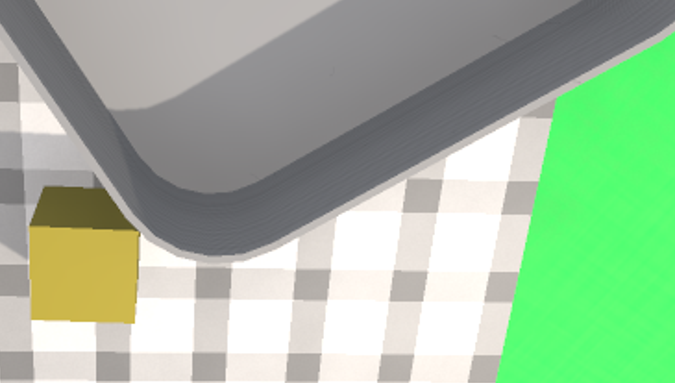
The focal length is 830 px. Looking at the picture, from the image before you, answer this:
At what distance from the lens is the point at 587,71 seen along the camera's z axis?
216mm

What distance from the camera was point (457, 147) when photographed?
0.22m

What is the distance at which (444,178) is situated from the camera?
0.27 meters

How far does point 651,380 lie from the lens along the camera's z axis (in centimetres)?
31.9

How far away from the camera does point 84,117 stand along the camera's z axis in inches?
8.28

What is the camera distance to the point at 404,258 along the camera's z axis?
0.920 ft

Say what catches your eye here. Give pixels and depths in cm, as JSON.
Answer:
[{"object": "block", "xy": [82, 258], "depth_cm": 22.7}]

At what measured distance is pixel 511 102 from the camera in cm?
22.1

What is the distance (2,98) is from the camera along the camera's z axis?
23.5 cm
